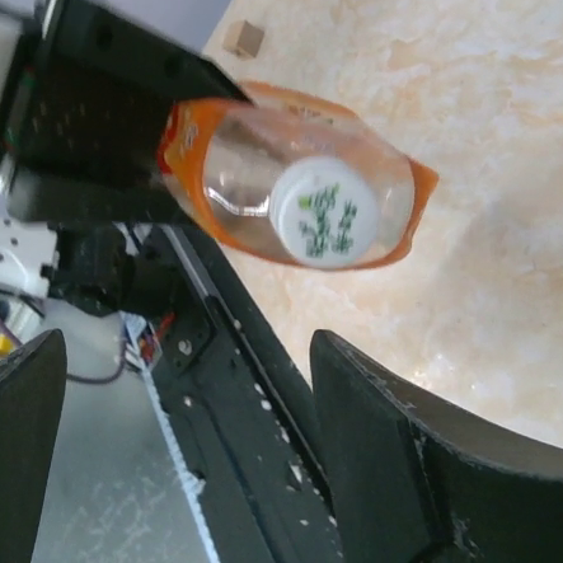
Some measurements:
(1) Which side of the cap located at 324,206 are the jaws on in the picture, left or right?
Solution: left
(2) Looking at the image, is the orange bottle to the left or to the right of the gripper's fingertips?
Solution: right
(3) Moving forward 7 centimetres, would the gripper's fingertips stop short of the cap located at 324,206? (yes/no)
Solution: no
